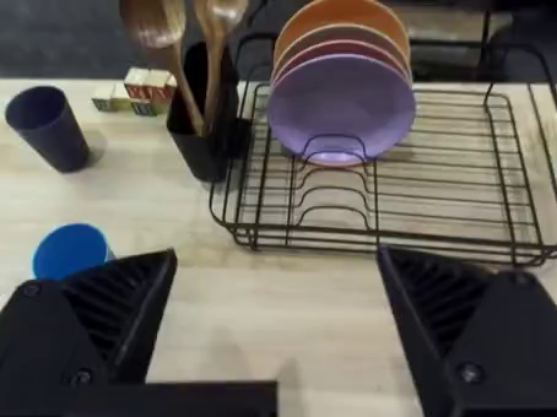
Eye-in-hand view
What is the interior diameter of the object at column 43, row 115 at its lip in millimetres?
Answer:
70
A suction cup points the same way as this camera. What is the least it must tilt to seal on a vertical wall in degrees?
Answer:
60
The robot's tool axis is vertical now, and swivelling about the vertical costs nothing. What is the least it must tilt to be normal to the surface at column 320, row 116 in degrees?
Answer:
79
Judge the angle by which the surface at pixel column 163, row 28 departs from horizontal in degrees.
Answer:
39
